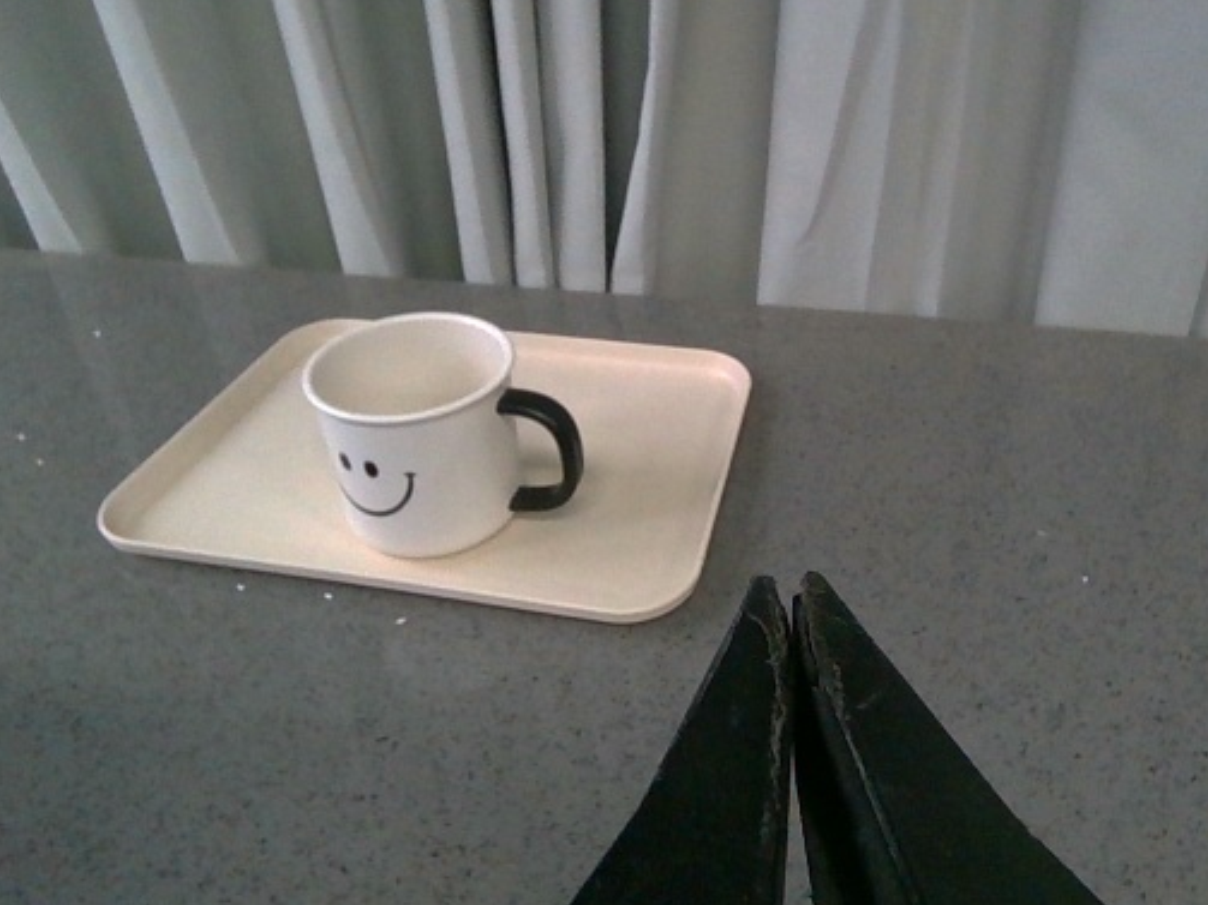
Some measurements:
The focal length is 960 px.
Input: Suppose the planner flips the frame vertically. Which side, right or left, holds the mug?
Output: left
Input: To look directly at the mug, should a person facing the camera head-on turn right or left?
Output: right
Input: If the photo were flipped vertically, which side would the plate at x=238, y=495 be on, right or left?
Output: left
